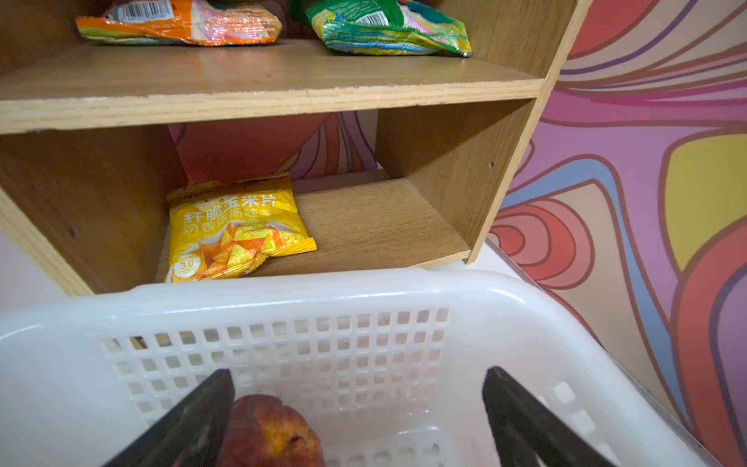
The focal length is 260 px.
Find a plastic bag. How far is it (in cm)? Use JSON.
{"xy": [359, 26], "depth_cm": 19.9}
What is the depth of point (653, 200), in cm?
21.9
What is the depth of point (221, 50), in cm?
19.3
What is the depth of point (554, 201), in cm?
29.7
